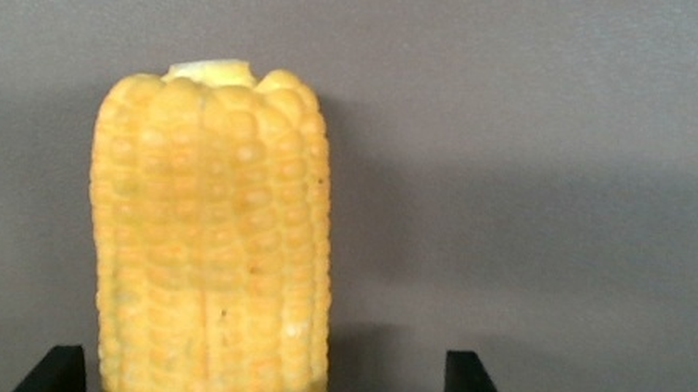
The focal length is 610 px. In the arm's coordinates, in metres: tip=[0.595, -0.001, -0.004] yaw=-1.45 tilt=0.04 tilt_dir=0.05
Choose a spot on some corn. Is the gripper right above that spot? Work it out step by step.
Corn: pixel (209, 155)
Going straight down, the gripper lands at: (270, 364)
Offset right in the image ≈ -0.009 m
Offset up in the image ≈ 0.060 m
Image right, in the arm's axes = (cos(yaw), sin(yaw)) = (cos(-1.45), sin(-1.45)) = (0.121, -0.993)
Image up, in the arm's axes = (-sin(yaw), cos(yaw)) = (0.993, 0.121)
Move = offset right * image right + offset up * image up = -0.009 * (0.121, -0.993) + 0.060 * (0.993, 0.121) = (0.058, 0.016) m
Goal = tip + move = (0.595, -0.001) + (0.058, 0.016) = (0.653, 0.015) m
Length of the move = sqrt(0.058^2 + 0.016^2) = 0.060 m
Lined up (within 0.02 m)? 0.060 >= 0.02, so no
